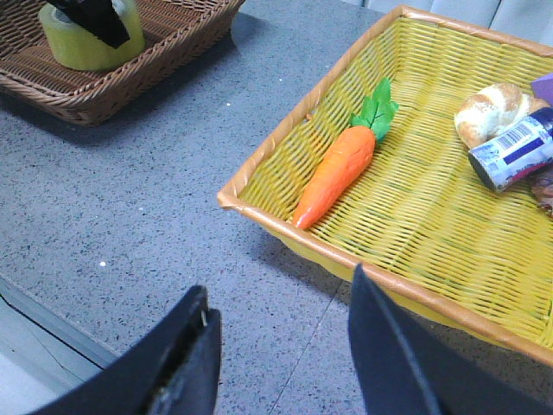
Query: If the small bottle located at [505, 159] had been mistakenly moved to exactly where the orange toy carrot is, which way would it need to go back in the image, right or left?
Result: right
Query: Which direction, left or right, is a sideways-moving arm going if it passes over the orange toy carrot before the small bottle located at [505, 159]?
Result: right
